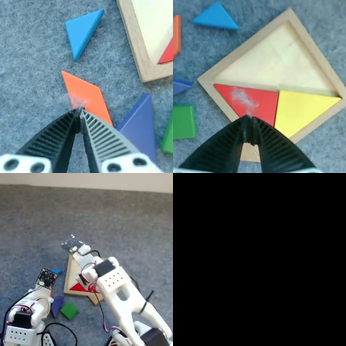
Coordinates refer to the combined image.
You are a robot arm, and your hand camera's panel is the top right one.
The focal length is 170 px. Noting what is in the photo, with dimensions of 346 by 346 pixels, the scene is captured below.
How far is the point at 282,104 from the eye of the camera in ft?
0.600

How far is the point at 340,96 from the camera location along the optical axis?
0.188 metres

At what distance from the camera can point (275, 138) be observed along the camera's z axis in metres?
0.100

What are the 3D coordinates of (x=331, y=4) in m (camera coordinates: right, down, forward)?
(0.077, -0.087, 0.184)

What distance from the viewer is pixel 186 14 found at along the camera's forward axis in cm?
17.8

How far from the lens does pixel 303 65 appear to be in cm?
18.8

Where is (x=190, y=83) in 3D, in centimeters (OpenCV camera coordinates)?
(-7.3, -0.3, 18.3)

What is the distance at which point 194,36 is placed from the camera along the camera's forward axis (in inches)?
7.11

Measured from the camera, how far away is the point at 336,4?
0.184 metres

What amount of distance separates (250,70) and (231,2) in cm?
7.2

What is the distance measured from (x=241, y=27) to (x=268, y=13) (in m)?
0.032

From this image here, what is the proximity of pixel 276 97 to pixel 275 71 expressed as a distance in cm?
2.8

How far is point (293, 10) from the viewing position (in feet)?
0.598

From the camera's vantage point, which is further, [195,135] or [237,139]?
[195,135]

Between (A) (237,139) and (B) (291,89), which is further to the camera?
(B) (291,89)

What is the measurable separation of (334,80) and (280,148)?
12.2 cm

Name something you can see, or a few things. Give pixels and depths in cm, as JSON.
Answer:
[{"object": "square wooden tray", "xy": [246, 44], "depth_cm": 17.5}, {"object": "yellow triangle", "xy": [303, 108], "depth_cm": 18.5}, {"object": "red triangle", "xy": [249, 101], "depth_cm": 18.1}]

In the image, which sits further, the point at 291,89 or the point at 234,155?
the point at 291,89
